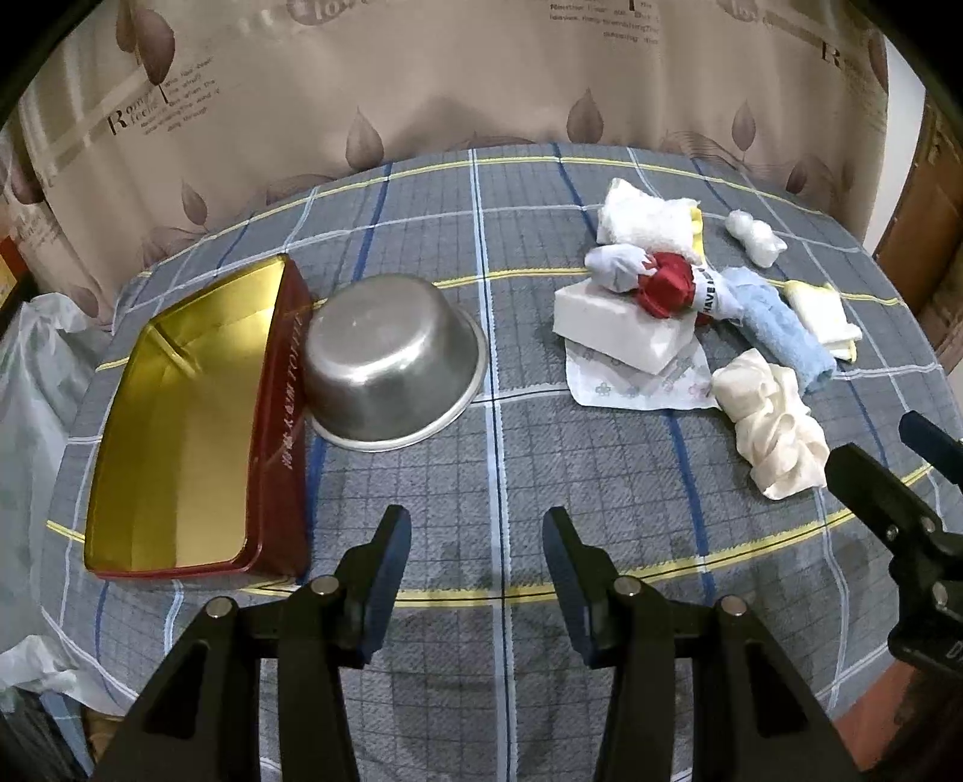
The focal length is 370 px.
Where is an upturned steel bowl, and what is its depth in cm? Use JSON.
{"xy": [390, 366], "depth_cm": 18.7}
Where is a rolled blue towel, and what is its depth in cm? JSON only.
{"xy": [775, 328], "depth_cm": 18.7}
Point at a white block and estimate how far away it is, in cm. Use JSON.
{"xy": [620, 331], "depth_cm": 18.0}
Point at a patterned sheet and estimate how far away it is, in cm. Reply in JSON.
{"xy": [637, 379], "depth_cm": 19.8}
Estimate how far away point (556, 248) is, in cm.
28.2
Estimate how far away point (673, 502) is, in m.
0.167
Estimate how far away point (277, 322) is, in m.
0.202
